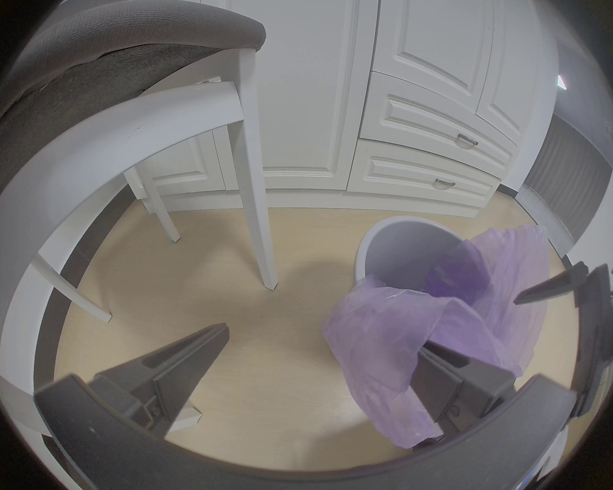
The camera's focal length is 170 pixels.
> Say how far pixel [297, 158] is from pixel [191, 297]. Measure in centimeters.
Straight line: 47 cm.
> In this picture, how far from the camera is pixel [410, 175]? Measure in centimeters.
Approximately 51 cm.
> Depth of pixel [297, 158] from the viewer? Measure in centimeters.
Pixel [297, 158] sits about 46 cm away.
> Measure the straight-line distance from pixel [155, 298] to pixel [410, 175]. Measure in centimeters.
It comes to 86 cm.
